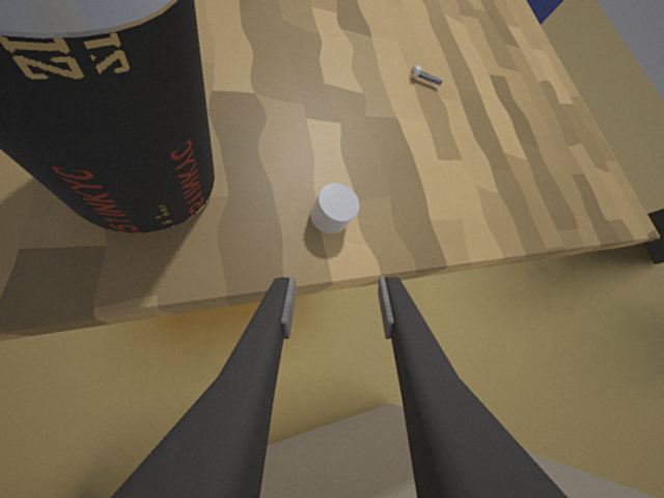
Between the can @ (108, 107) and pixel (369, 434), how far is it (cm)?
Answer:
87.3 centimeters
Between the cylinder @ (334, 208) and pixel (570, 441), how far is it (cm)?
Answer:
164.8 centimeters
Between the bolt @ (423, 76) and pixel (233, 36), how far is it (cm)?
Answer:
17.5 centimeters
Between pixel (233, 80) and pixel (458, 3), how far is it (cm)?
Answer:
35.0 centimeters
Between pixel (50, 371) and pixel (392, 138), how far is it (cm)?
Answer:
100.7 centimeters
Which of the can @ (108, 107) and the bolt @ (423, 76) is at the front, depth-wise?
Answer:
The can
